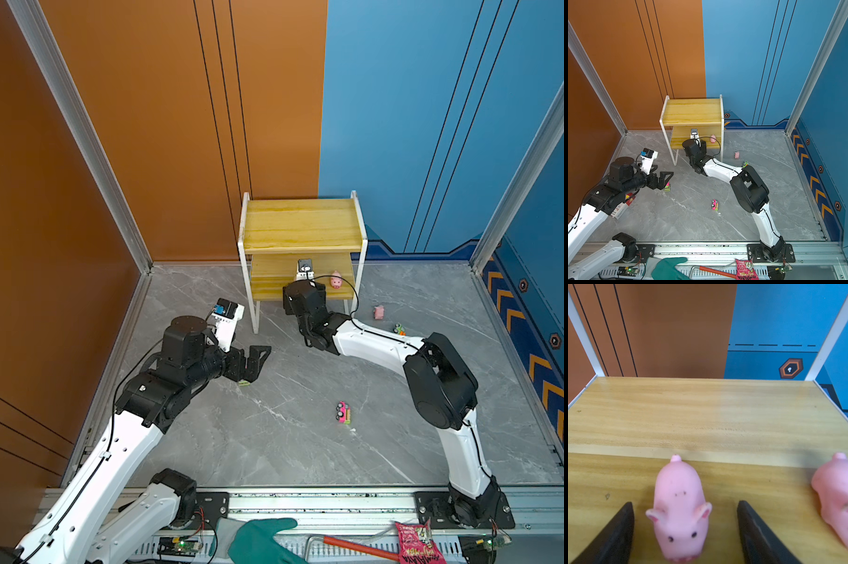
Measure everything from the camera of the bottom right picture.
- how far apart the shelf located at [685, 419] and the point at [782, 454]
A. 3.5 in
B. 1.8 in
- A
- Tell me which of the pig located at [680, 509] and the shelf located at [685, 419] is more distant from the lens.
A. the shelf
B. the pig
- A
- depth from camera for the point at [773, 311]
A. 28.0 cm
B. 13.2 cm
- A
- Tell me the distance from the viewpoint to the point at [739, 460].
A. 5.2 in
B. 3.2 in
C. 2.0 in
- A
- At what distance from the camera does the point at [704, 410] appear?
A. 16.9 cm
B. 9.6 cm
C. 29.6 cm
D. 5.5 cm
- A
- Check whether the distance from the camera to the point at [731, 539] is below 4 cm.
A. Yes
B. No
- B
